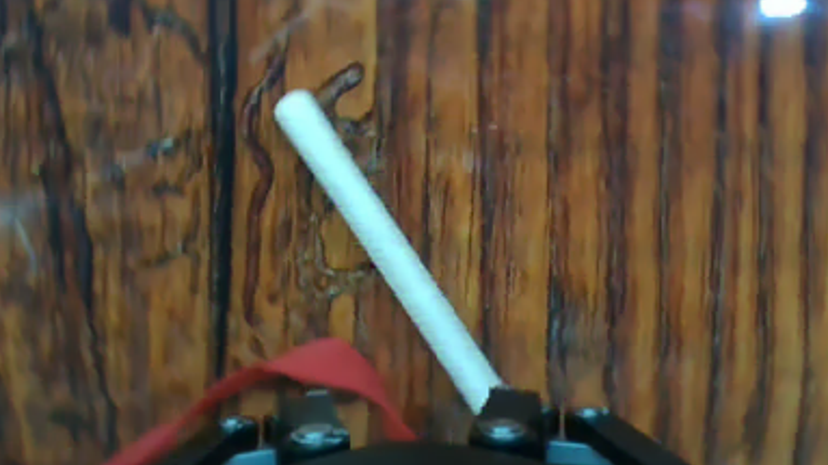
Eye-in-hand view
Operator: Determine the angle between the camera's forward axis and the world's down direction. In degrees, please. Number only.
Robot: 17
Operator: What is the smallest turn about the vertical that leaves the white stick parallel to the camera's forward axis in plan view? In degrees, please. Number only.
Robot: 35
